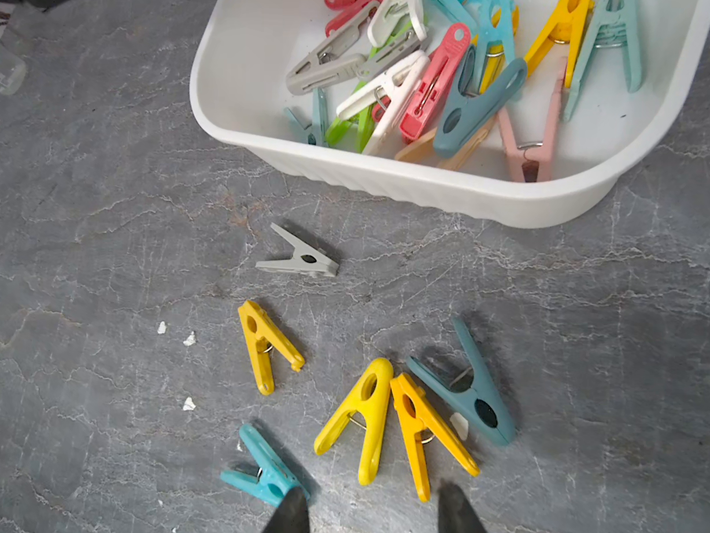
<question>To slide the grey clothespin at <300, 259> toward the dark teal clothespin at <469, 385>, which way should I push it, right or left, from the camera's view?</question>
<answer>Right</answer>
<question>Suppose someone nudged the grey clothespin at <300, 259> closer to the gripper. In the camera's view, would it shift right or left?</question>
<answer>Right</answer>
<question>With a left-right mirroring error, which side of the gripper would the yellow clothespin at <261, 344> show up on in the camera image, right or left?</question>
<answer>Right</answer>
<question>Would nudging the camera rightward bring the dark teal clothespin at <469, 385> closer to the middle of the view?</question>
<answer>Yes</answer>
